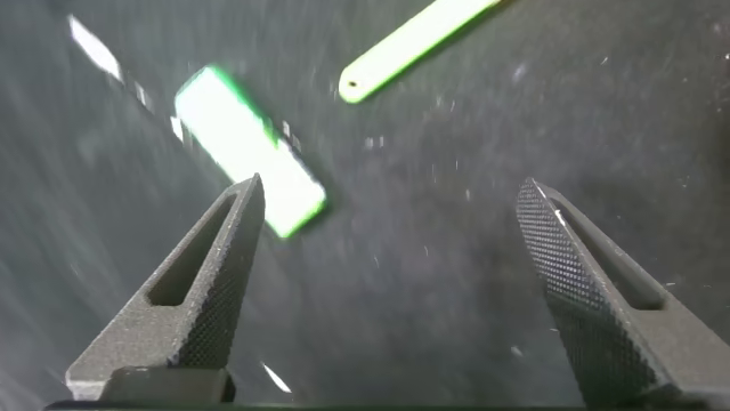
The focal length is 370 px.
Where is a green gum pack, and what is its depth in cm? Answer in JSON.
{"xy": [252, 148], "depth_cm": 17.3}
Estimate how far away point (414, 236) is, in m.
0.188
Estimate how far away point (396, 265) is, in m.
0.192
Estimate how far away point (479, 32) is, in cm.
16.4
